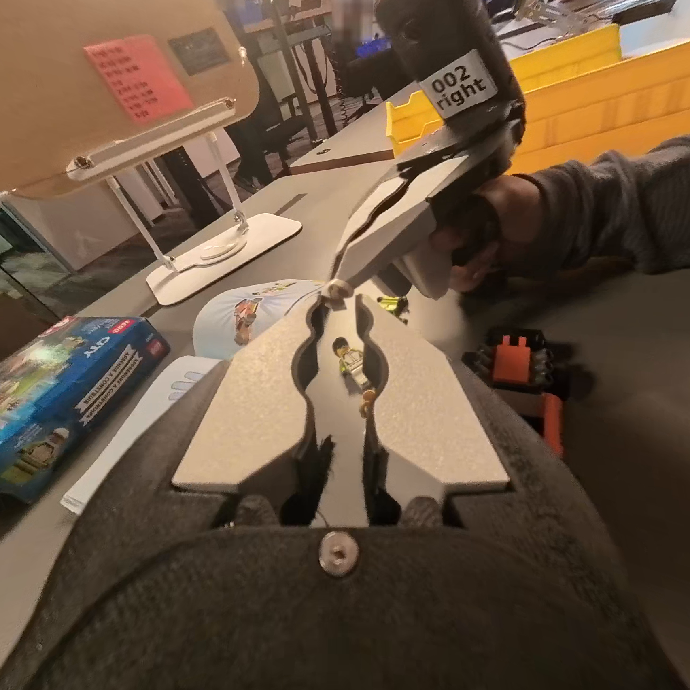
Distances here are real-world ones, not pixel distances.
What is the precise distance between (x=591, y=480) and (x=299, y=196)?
59.5 centimetres

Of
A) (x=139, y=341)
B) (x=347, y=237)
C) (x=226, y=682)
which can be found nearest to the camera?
(x=226, y=682)

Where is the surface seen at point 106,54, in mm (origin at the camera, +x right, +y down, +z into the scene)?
(-261, -318, 341)

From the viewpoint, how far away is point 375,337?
0.106m

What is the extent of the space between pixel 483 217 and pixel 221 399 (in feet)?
0.555

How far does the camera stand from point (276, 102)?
2742 millimetres

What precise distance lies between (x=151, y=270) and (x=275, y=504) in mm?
580

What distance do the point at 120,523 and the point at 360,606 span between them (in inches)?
1.71

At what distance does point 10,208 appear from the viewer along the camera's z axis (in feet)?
9.115

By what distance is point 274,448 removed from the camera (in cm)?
7.1

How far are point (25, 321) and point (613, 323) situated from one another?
297.0 centimetres

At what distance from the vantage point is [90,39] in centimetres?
33.1

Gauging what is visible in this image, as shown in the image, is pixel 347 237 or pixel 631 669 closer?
pixel 631 669

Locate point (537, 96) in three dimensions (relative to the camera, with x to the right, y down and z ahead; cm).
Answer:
(16.6, -21.5, 27.3)

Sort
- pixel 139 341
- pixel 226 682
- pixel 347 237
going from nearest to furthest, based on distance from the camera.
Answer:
pixel 226 682, pixel 347 237, pixel 139 341

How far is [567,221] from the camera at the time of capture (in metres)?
0.203

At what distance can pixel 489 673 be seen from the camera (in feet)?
0.136

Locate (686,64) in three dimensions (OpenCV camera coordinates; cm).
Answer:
(27.1, -22.3, 25.1)

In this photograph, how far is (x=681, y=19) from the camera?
677mm

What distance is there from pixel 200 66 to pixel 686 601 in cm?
60.4

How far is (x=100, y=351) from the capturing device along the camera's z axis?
0.281 meters

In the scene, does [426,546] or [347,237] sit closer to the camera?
[426,546]

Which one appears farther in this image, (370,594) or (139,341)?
(139,341)
